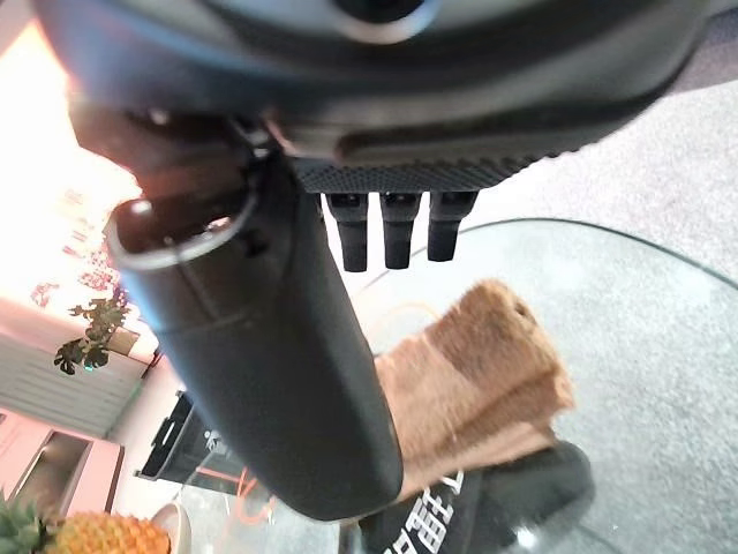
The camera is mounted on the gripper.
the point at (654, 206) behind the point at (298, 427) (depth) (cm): 50.6
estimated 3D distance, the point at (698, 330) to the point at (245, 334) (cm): 57.4
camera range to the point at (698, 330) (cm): 43.5
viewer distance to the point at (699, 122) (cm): 59.5
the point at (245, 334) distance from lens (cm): 6.1
